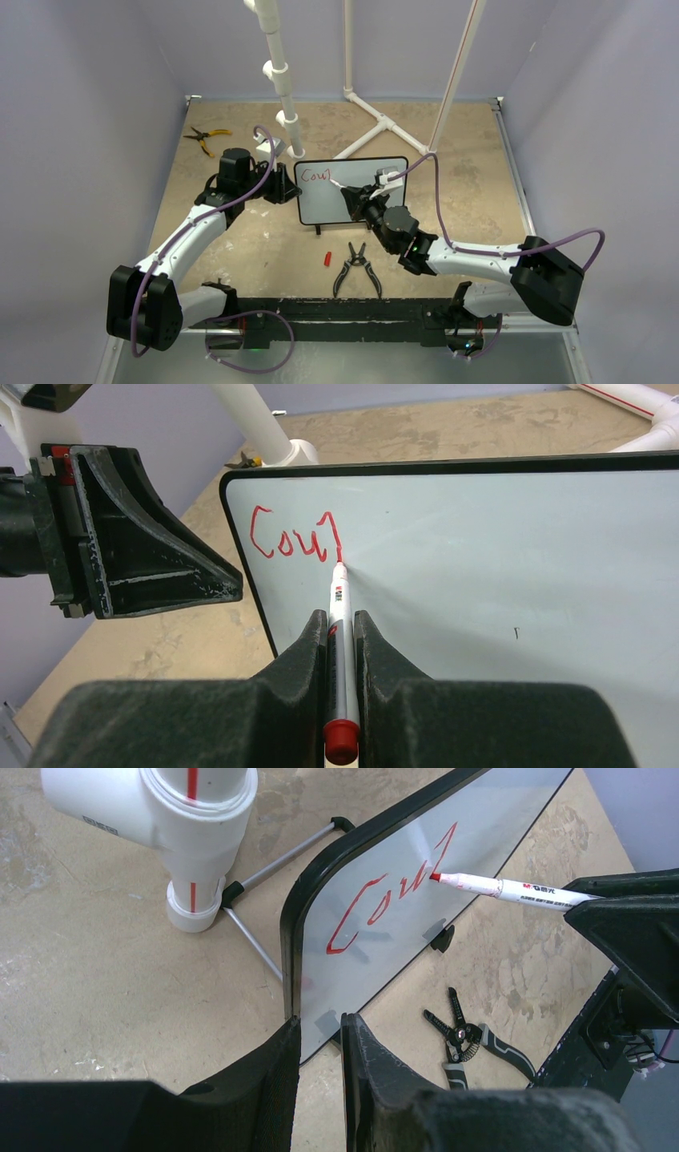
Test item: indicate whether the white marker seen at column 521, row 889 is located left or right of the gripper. My answer: right.
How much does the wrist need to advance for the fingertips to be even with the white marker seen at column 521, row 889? 5.1 cm from the fingertips.
